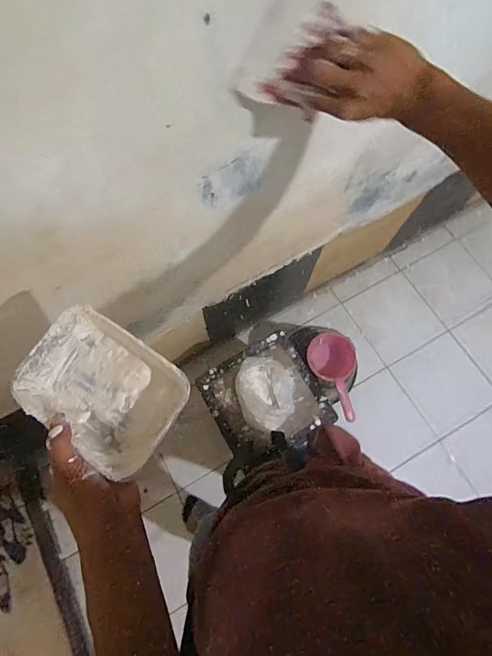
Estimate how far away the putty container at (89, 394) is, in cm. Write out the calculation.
Edges: (36, 343), (162, 440)
True size ≈ 17.0 cm
Size in the image = √((162 - 36)² + (440 - 343)²) = 159 px
Focal length ≈ 370 px
Depth = focal length × true size / size in the image = 370 × 17.0 / 159 = 39.6 cm
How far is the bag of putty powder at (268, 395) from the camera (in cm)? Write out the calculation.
Edges: (266, 356), (266, 433)
True size ≈ 20.2 cm
Size in the image = 433 - 356 = 77 px
Depth = focal length × true size / size in the image = 370 × 20.2 / 77 = 97.1 cm
